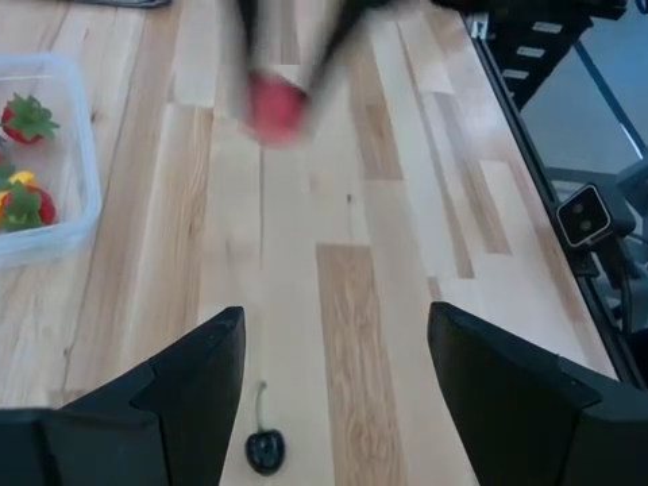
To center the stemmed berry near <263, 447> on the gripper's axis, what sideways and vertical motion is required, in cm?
Left: 2.9 cm, down: 14.6 cm
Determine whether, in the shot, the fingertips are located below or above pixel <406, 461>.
Above
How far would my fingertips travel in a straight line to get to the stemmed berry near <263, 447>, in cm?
Approx. 18.3 cm
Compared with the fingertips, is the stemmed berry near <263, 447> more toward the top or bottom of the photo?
Bottom
